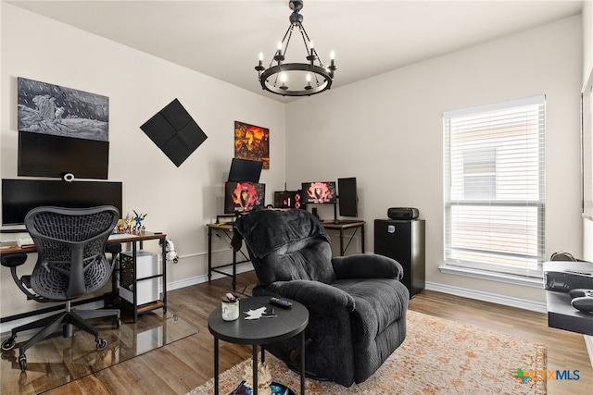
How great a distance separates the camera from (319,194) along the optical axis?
14.5ft

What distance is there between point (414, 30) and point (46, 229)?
3.60 metres

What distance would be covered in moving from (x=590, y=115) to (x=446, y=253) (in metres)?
2.17

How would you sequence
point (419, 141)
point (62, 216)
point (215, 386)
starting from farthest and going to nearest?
point (419, 141) > point (62, 216) > point (215, 386)

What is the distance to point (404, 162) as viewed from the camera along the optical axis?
3.85 meters

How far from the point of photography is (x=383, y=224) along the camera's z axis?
3.59m

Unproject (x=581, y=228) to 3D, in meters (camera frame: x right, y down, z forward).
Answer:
(2.59, 0.28, 2.72)

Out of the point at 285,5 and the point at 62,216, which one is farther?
the point at 285,5

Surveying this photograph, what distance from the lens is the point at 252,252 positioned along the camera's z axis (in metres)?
2.10

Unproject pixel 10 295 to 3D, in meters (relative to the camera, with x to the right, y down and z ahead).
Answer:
(-2.48, 0.85, 2.59)

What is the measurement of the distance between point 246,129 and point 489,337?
152 inches

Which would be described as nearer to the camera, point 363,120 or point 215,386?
point 215,386

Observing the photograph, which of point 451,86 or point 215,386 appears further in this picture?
point 451,86

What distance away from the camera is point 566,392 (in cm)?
176

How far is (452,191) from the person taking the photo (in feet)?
11.6

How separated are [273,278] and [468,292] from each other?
8.29ft

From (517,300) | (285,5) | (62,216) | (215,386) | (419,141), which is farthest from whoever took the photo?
(419,141)

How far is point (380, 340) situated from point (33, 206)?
3.01 m

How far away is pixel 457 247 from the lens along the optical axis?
350 centimetres

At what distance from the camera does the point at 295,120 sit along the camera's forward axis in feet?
16.9

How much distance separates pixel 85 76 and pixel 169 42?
2.96ft

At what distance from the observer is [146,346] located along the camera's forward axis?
2309 mm

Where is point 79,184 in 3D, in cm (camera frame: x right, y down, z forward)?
(-207, -12, 285)
